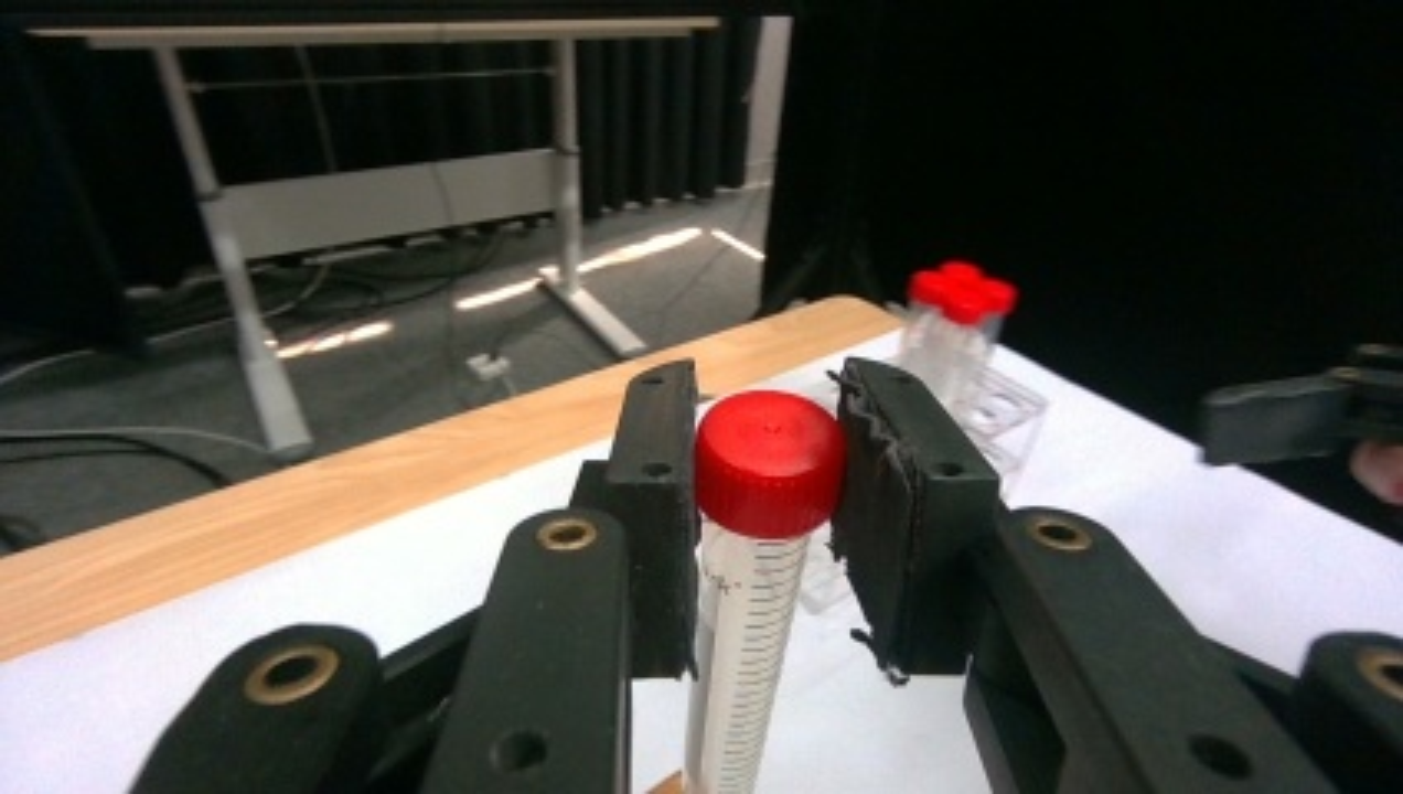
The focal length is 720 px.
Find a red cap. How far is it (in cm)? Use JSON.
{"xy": [766, 435], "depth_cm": 8.9}
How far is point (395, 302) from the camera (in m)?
1.851
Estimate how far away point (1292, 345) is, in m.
0.874
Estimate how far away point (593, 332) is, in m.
1.773
